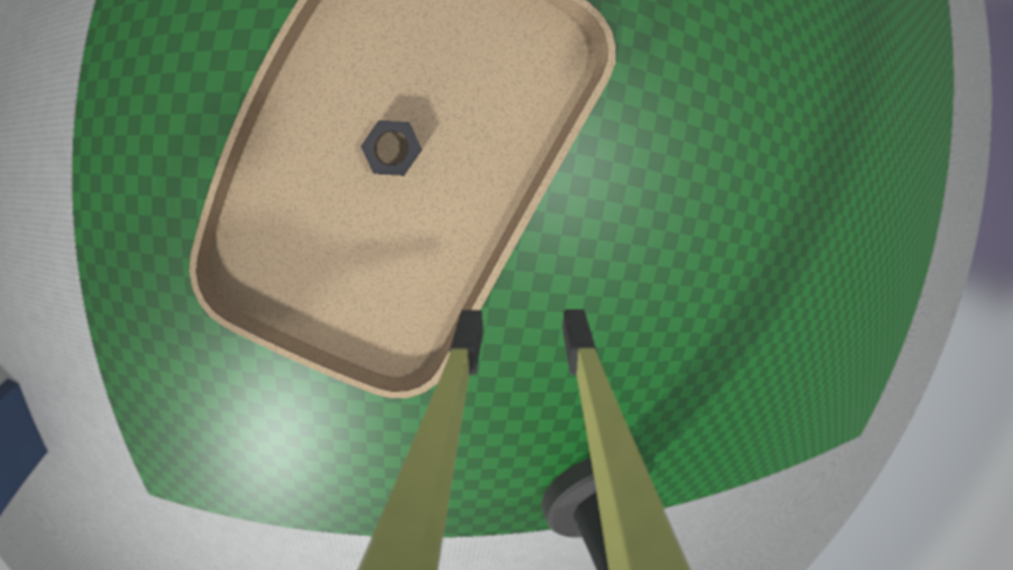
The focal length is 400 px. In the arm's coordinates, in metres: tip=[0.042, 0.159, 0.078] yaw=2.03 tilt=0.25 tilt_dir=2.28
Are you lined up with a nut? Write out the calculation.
Nut: pixel (372, 141)
Spot straight below the gripper: (477, 243)
Offset right in the image ≈ -0.050 m
Offset up in the image ≈ 0.056 m
Image right, in the arm's axes = (cos(yaw), sin(yaw)) = (cos(2.03), sin(2.03)) = (-0.443, 0.896)
Image up, in the arm's axes = (-sin(yaw), cos(yaw)) = (-0.896, -0.443)
Move = offset right × image right + offset up × image up = -0.050 × (-0.443, 0.896) + 0.056 × (-0.896, -0.443) = (-0.028, -0.070) m
Target = tip + move = (0.042, 0.159) + (-0.028, -0.070) = (0.014, 0.089) m
Distance to move = √((-0.028)² + (-0.070)²) = 0.075 m
Lined up (within 0.02 m)? 0.075 ≥ 0.02, so no
